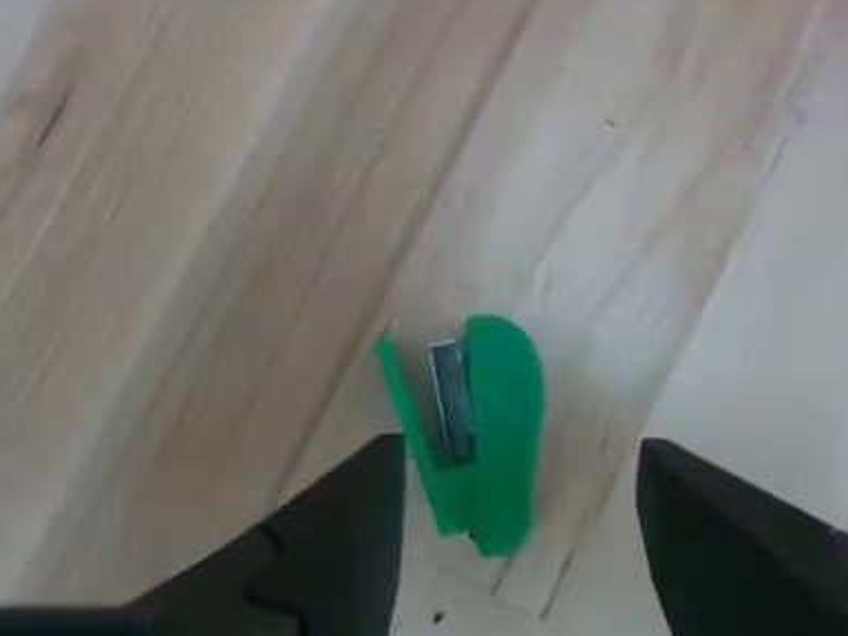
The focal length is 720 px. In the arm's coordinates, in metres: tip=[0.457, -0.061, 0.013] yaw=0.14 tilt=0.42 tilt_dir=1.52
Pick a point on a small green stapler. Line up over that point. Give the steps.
Small green stapler: pixel (471, 429)
Spot straight below the gripper: (516, 458)
Error right in the image ~ -0.007 m
Error up in the image ~ 0.005 m
Image right, in the arm's axes = (cos(yaw), sin(yaw)) = (cos(0.14), sin(0.14)) = (0.990, 0.140)
Image up, in the arm's axes = (-sin(yaw), cos(yaw)) = (-0.140, 0.990)
Move = error right * image right + error up * image up = -0.007 * (0.990, 0.140) + 0.005 * (-0.140, 0.990) = (-0.008, 0.004) m
Target = tip + move = (0.457, -0.061) + (-0.008, 0.004) = (0.449, -0.057) m
Distance to move = sqrt((-0.008)**2 + 0.004**2) = 0.009 m
Lined up before moving (within 0.02 m)? 0.009 < 0.02, so yes
